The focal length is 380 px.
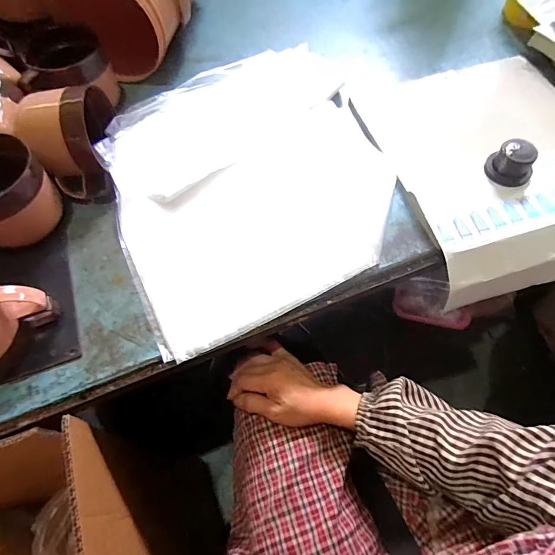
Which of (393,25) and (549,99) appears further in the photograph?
(393,25)

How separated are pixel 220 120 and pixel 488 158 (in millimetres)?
371

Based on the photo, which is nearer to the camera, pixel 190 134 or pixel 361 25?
pixel 190 134

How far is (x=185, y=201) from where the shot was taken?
515 millimetres

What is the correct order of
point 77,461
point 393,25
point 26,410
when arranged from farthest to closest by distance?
point 393,25
point 26,410
point 77,461

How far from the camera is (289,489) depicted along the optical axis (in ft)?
1.390

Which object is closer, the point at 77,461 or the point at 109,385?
the point at 77,461

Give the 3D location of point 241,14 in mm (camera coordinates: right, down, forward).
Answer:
(-64, -470, 683)

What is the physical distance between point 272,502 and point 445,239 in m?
0.362

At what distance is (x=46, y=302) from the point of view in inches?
15.89

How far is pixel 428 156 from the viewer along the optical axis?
512 mm

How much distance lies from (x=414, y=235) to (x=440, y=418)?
21.4 centimetres

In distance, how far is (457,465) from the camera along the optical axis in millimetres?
368

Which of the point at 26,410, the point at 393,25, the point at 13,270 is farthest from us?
the point at 393,25

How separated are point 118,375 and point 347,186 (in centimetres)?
36.7

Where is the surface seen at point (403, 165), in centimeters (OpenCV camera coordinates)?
(16.9, -15.0, 51.1)

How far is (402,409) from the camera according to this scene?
0.407 metres

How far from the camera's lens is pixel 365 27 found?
0.660 m

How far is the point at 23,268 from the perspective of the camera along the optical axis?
1.453 ft

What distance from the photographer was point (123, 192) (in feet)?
1.619

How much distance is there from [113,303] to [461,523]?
44.2 centimetres

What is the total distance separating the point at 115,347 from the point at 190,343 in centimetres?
8.4

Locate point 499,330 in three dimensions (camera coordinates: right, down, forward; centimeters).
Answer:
(62.2, 15.0, 107.2)
